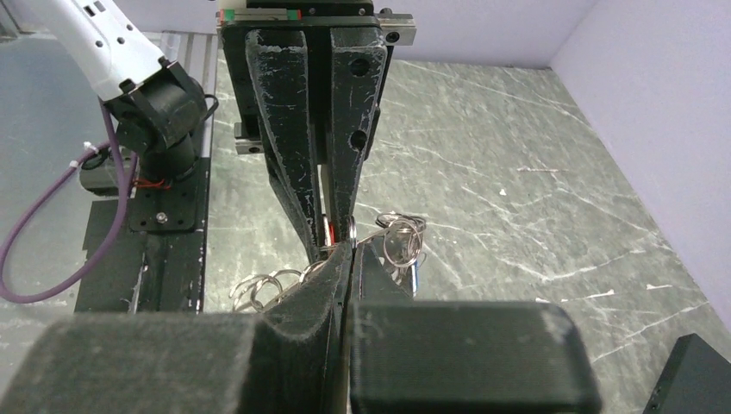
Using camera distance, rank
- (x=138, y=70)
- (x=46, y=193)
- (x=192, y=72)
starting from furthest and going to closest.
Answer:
(x=192, y=72), (x=46, y=193), (x=138, y=70)

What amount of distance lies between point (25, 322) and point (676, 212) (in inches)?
34.51

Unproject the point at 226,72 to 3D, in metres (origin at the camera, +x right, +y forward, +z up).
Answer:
(-0.242, 0.617, 0.219)

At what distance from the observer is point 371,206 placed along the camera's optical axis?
527 millimetres

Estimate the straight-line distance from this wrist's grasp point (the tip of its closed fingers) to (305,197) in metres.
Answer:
0.039

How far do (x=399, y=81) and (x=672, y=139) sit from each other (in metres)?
0.469

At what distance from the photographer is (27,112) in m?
0.493

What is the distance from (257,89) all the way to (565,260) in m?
0.534

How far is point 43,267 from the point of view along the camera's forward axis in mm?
393

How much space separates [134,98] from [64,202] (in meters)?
0.188

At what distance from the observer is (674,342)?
50.4cm

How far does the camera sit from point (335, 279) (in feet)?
0.335

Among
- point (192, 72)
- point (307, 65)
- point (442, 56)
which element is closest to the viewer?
point (307, 65)

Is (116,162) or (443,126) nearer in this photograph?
(116,162)

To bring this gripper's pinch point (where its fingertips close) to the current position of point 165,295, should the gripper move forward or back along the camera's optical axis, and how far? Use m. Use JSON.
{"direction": "forward", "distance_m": 0.255}

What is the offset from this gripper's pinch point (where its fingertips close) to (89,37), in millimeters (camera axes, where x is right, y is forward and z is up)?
(-249, 183, 169)

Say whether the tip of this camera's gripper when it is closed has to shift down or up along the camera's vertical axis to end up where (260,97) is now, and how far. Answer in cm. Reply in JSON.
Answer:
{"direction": "up", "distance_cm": 6.1}

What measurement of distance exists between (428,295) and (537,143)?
0.385 metres

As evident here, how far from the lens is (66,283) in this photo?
33.3 cm

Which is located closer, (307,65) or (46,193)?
(307,65)

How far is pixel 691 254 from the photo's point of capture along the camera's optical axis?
0.584 metres

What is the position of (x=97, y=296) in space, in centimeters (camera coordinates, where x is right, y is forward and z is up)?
(-28.7, 38.7, -9.5)

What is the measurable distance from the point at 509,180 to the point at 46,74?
0.714 m

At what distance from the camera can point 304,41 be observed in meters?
0.137

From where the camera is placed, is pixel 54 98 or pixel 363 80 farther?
pixel 54 98

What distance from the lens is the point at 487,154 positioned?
2.082 ft

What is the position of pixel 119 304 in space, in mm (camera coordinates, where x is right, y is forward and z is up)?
(-264, 387, -104)
